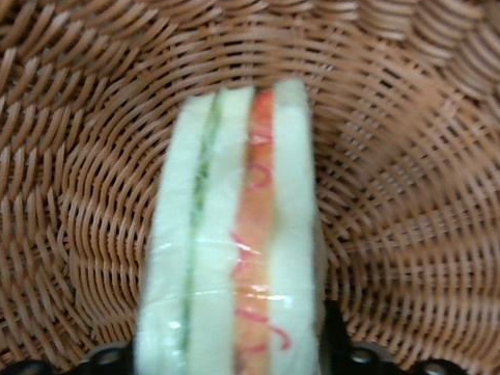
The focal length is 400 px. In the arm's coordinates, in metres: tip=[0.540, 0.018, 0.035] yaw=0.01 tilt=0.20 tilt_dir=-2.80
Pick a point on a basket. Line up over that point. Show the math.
Basket: pixel (444, 195)
Spot straight below the gripper: (262, 292)
Gap right in the picture: about 0.075 m
Gap up in the picture: about 0.048 m
Picture right, in the arm's axes = (cos(yaw), sin(yaw)) = (cos(0.01), sin(0.01)) = (1.000, 0.010)
Picture up, in the arm's axes = (-sin(yaw), cos(yaw)) = (-0.010, 1.000)
Move = gap right * picture right + gap up * picture up = 0.075 * (1.000, 0.010) + 0.048 * (-0.010, 1.000) = (0.075, 0.049) m
Goal = tip + move = (0.540, 0.018) + (0.075, 0.049) = (0.615, 0.067) m
Length of the move = sqrt(0.075^2 + 0.049^2) = 0.090 m
Lined up before moving (within 0.02 m)? 0.090 >= 0.02, so no
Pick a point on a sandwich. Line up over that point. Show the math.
Sandwich: pixel (231, 277)
Spot straight below the gripper: (262, 292)
Gap right in the picture: about 0.008 m, ignoring height (the point only appears left of the landing spot because of the viewpoint)
Gap up in the picture: about 0.042 m
Picture right, in the arm's axes = (cos(yaw), sin(yaw)) = (cos(0.01), sin(0.01)) = (1.000, 0.010)
Picture up, in the arm's axes = (-sin(yaw), cos(yaw)) = (-0.010, 1.000)
Move = gap right * picture right + gap up * picture up = 0.008 * (1.000, 0.010) + 0.042 * (-0.010, 1.000) = (0.008, 0.042) m
Goal = tip + move = (0.540, 0.018) + (0.008, 0.042) = (0.548, 0.060) m
Length of the move = sqrt(0.008^2 + 0.042^2) = 0.043 m
Lined up before moving (within 0.02 m)? 0.043 >= 0.02, so no
